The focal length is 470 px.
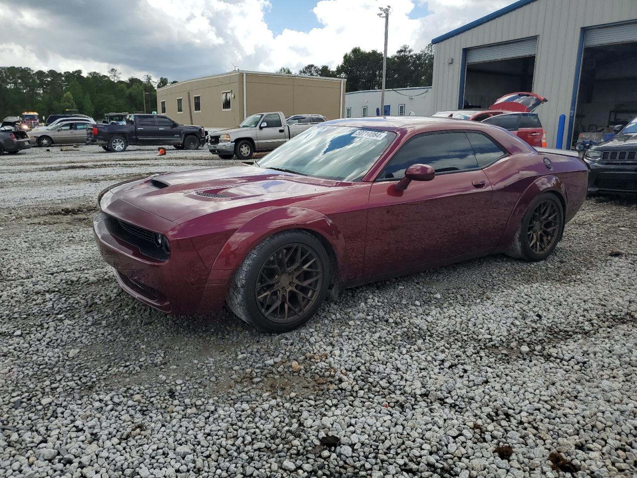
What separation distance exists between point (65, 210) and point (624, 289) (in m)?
7.65

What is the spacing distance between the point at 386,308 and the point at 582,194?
3015 mm

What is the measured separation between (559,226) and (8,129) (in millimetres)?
22426

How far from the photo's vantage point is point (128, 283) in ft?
10.9

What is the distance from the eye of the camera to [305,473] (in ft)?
6.72

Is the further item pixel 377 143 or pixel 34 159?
pixel 34 159

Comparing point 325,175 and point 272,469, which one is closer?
point 272,469

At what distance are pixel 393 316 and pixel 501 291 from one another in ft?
3.92

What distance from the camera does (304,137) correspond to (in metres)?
4.61

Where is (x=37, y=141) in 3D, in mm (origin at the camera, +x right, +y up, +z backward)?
(-14000, 4865, -23203)

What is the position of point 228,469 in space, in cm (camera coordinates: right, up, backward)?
(-40, -102, -205)

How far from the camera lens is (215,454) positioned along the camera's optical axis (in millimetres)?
2143

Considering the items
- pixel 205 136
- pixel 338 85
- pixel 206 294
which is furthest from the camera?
pixel 338 85

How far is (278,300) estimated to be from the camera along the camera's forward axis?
3193mm

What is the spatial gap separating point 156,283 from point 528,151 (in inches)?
151

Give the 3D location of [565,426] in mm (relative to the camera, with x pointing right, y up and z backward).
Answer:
(1244, -943, -2348)

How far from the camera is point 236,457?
213 centimetres

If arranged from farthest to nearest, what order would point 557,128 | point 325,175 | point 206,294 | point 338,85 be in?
1. point 338,85
2. point 557,128
3. point 325,175
4. point 206,294

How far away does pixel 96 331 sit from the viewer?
129 inches

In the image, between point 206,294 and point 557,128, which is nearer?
point 206,294

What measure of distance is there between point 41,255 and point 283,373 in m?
3.60

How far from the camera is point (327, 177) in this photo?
373 cm

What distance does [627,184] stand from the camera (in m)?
7.79
